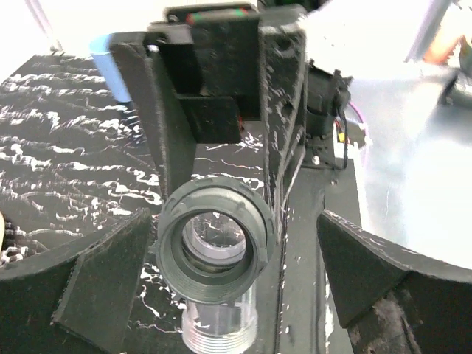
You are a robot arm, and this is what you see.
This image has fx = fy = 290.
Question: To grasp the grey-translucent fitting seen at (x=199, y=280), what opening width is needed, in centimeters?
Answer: 6.6

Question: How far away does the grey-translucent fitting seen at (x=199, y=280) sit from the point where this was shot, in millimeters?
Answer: 167

